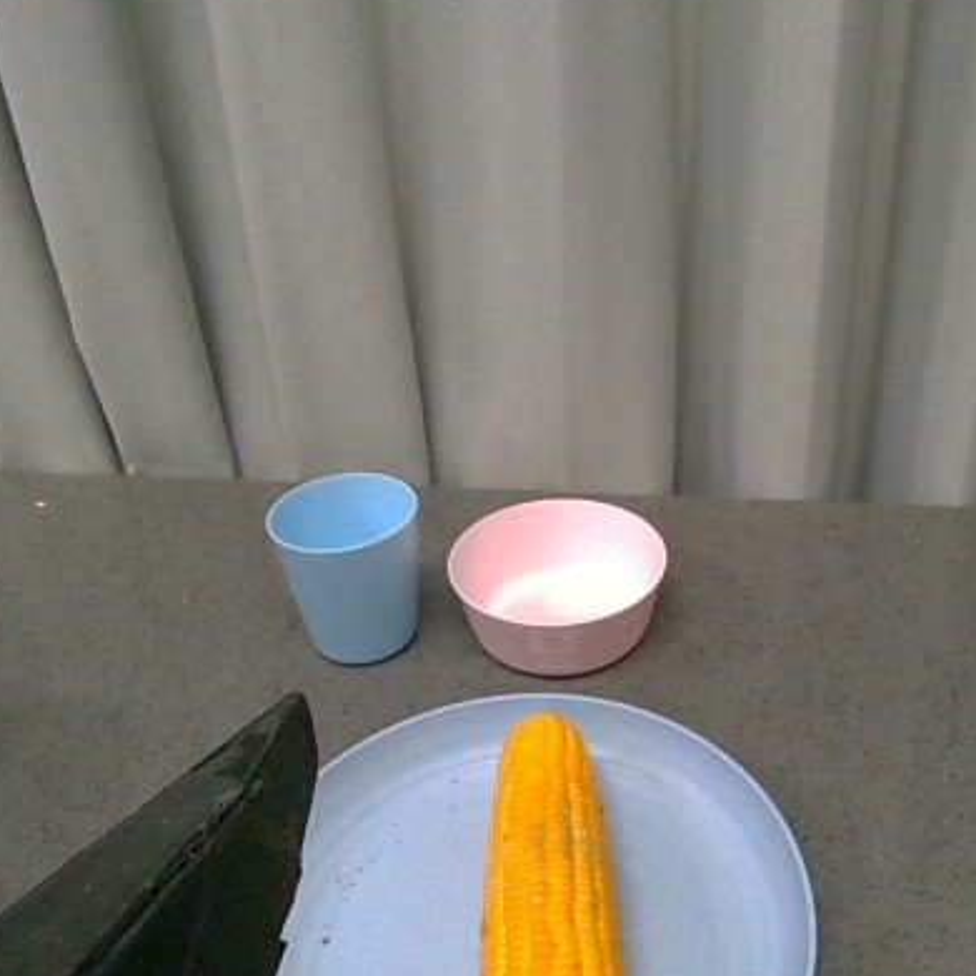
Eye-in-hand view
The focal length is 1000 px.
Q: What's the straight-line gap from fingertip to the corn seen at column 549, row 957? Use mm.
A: 269 millimetres in a straight line.
